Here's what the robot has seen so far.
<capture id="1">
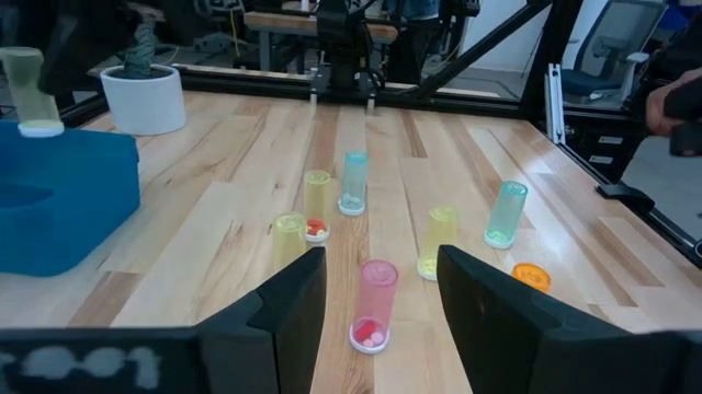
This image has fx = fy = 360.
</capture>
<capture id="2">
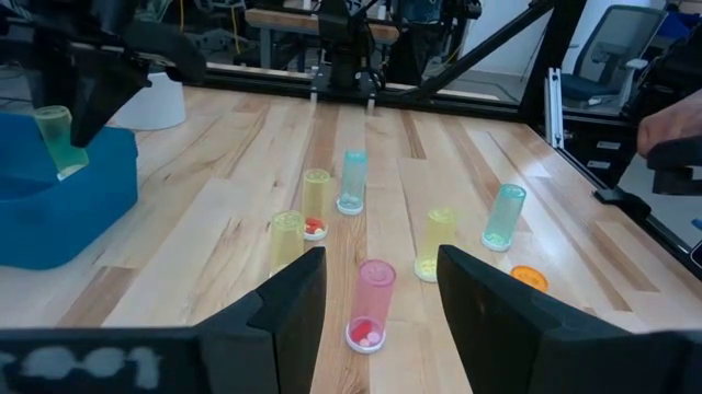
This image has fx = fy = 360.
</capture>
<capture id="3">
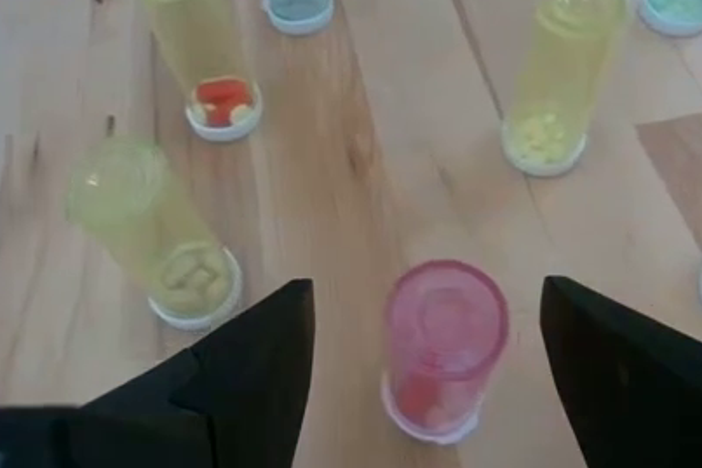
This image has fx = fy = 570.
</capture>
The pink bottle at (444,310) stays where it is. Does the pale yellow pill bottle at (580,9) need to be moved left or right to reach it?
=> left
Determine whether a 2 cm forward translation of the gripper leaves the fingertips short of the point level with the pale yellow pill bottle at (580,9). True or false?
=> True.
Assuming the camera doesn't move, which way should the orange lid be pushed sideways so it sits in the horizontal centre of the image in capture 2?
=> left
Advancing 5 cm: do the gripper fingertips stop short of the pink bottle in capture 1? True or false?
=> True.
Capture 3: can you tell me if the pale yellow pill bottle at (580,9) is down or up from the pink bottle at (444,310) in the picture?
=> up
